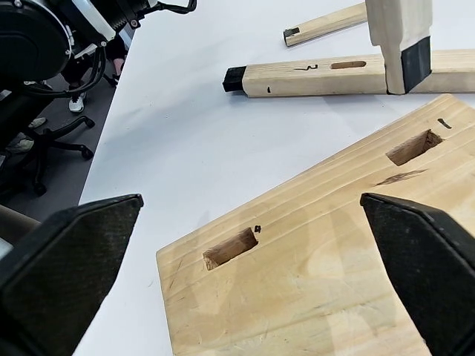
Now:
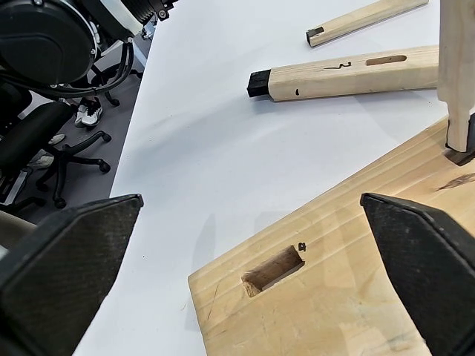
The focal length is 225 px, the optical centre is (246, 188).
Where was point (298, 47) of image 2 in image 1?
[275, 46]
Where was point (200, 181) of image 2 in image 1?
[175, 169]
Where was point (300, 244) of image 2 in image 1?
[256, 226]
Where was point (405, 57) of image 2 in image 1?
[365, 63]
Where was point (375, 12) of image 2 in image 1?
[347, 17]
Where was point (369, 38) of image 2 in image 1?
[340, 41]
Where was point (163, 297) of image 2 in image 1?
[134, 274]
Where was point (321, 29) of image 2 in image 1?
[297, 29]
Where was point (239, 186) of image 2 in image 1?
[210, 175]
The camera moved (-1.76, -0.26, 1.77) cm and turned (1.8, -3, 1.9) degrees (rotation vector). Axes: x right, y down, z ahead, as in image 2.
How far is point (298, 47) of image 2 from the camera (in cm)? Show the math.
In image 1: (275, 46)
Lens distortion: small
Corrected for the turn = (275, 46) rotated by (-1.8, 3, -1.9) degrees = (282, 54)
Parallax in x = 282 - 298 = -16 px
Pixels from centre = 282 - 246 = 36 px
Depth = (focal length * move right - pixels from centre * move ahead) / parallax = (225 * (-1.76) - 36 * 1.77) / (-16) = (-396 - 63.72) / (-16) = -459.72 / (-16) = 28.7 cm
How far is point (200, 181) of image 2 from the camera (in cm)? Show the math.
In image 1: (175, 169)
Lens distortion: small
Corrected for the turn = (175, 169) rotated by (-1.8, 3, -1.9) degrees = (187, 178)
Parallax in x = 187 - 200 = -13 px
Pixels from centre = 187 - 246 = -59 px
Depth = (focal length * move right - pixels from centre * move ahead) / parallax = (225 * (-1.76) - (-59) * 1.77) / (-13) = (-396 - (-104.43)) / (-13) = -291.57 / (-13) = 22.4 cm
